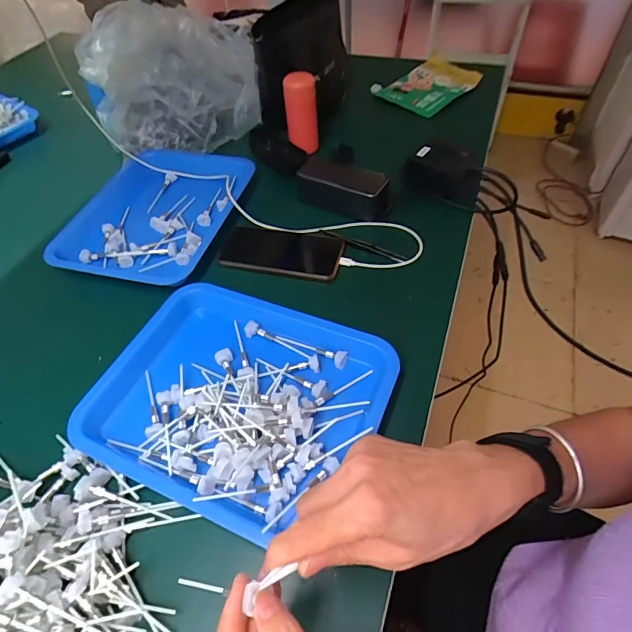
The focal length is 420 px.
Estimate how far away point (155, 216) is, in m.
0.612
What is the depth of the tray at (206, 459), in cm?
42.1
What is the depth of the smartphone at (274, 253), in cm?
56.5
